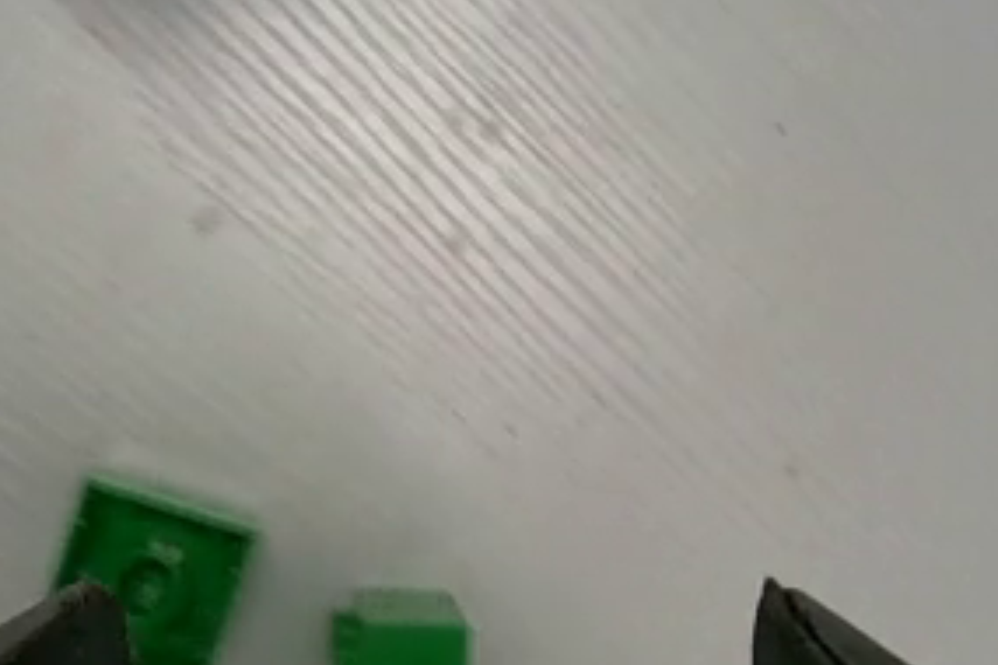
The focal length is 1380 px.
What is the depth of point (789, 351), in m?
0.28
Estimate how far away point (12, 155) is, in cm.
25.2
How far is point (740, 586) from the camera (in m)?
0.28
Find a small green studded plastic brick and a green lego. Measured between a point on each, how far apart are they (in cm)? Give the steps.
Small green studded plastic brick: at (169, 551), depth ≈ 24.2 cm
Green lego: at (397, 638), depth ≈ 24.1 cm
Gap across the image ≈ 4.3 cm
Depth gap = 24.2 - 24.1 = 0.1 cm
Distance = √(gap across the image² + depth gap²) = √(4.3² + 0.1²) = 4.3 cm
